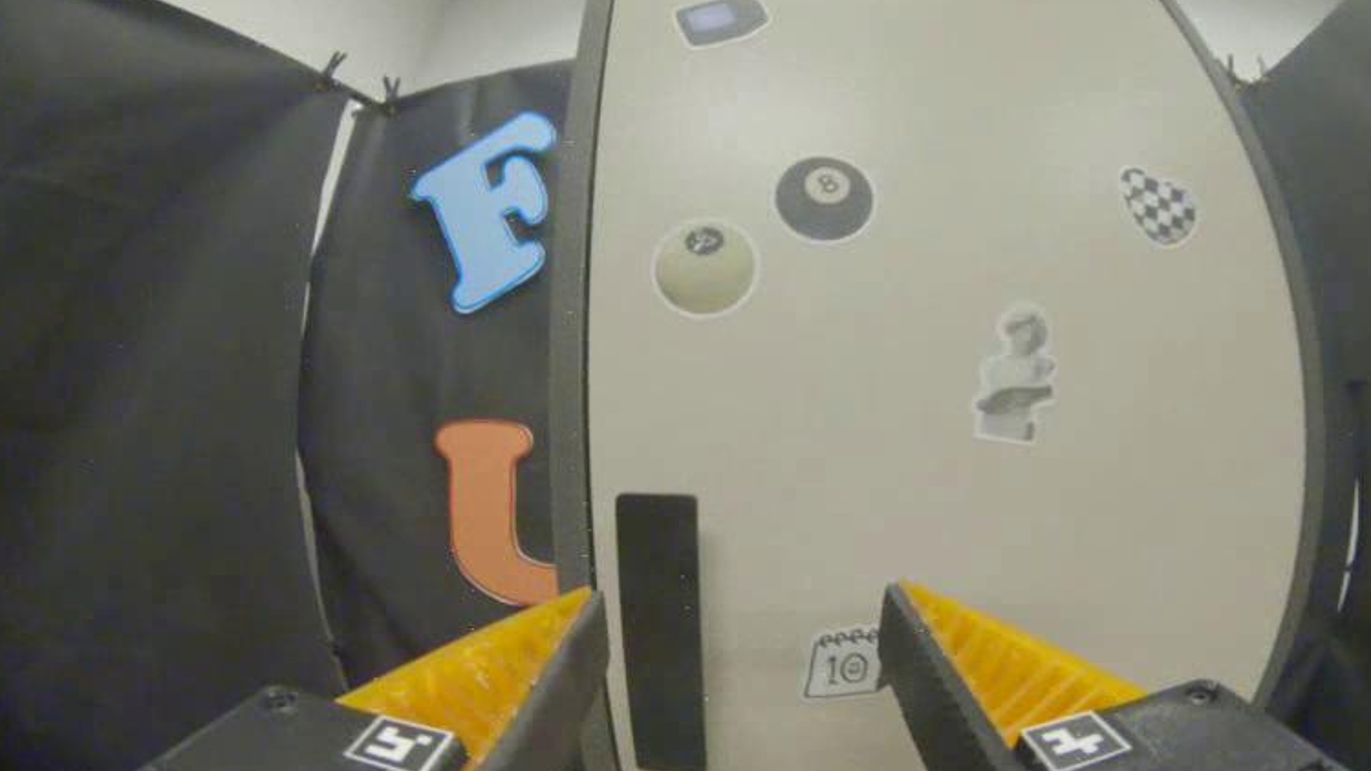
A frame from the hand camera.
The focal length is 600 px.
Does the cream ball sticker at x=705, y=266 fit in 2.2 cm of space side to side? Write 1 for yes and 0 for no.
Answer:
0
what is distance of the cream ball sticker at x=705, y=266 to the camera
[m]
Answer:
Along the camera's viewing axis, the cream ball sticker at x=705, y=266 is 0.243 m out.
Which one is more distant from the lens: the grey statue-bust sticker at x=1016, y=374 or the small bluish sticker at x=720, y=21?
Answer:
Out of the grey statue-bust sticker at x=1016, y=374 and the small bluish sticker at x=720, y=21, the one further from the camera is the small bluish sticker.
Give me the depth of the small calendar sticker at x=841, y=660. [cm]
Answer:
The camera sees the small calendar sticker at x=841, y=660 at a depth of 21.4 cm.
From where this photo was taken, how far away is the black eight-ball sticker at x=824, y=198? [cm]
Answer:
The black eight-ball sticker at x=824, y=198 is at a depth of 24.1 cm.
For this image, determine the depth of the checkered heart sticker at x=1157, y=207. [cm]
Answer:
The depth of the checkered heart sticker at x=1157, y=207 is 21.8 cm.
